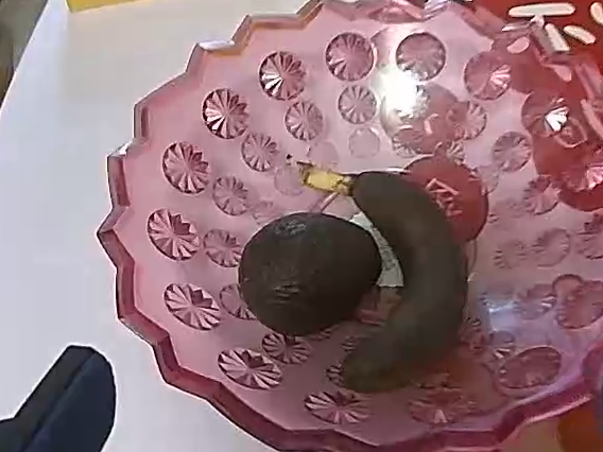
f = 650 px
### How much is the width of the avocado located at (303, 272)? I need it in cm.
5.7

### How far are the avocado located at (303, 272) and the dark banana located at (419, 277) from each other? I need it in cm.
6.1

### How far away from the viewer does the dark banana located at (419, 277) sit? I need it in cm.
31.1

